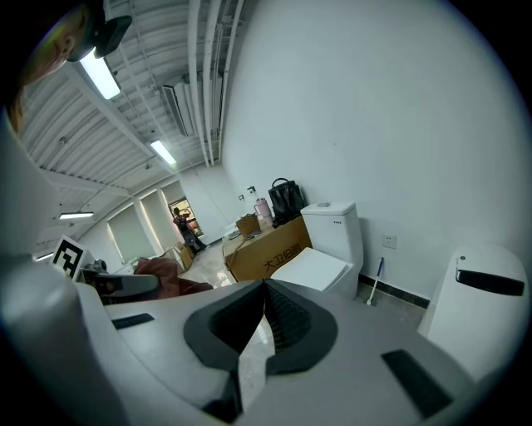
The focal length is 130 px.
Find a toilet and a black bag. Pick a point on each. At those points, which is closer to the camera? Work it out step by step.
Toilet: pixel (329, 266), depth ~ 63.3 cm
Black bag: pixel (287, 197), depth ~ 100.1 cm
Comparison: 63.3 < 100.1
Closer: toilet
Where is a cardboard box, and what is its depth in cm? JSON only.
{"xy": [255, 260], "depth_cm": 88.5}
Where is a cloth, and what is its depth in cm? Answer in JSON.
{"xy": [165, 268], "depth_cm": 17.3}
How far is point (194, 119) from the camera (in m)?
1.683
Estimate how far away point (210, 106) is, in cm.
153.0
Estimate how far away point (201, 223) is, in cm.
378.5
